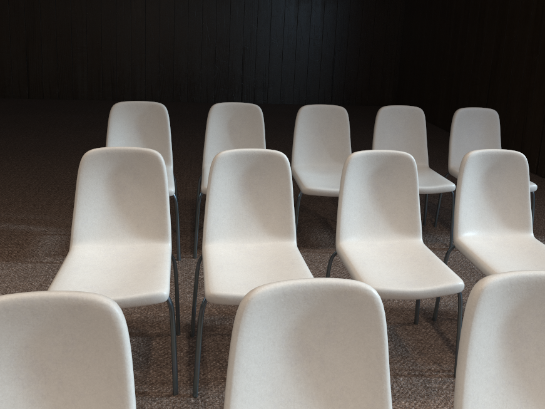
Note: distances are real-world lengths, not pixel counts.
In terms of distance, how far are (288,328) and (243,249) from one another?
1169mm

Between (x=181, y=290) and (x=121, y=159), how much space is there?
0.95 meters

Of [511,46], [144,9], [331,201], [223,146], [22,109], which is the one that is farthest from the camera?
[144,9]

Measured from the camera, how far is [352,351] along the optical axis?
1.43 metres

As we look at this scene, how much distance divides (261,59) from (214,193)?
21.1 feet

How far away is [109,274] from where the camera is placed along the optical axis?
2300 mm

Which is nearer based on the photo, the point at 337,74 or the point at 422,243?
the point at 422,243

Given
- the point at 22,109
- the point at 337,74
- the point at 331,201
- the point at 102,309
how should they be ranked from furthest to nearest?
the point at 337,74 > the point at 22,109 > the point at 331,201 > the point at 102,309

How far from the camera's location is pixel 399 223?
2695mm

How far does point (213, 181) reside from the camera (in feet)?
8.19

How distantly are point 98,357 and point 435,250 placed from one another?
9.35ft

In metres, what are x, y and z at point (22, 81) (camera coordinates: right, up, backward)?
(-3.74, 1.83, -8.10)

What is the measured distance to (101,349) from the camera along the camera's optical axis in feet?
4.28

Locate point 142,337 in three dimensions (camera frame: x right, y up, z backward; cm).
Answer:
(-61, -61, -270)

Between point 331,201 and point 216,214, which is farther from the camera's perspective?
point 331,201

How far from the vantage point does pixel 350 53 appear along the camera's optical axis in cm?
871

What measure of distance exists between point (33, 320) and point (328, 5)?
315 inches

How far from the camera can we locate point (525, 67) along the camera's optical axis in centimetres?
561

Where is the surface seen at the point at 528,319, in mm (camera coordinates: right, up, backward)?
(683, -302, -1509)

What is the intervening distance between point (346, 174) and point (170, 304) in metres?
0.97

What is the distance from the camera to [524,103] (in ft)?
18.6

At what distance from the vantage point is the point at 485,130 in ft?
13.1

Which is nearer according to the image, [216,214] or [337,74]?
[216,214]
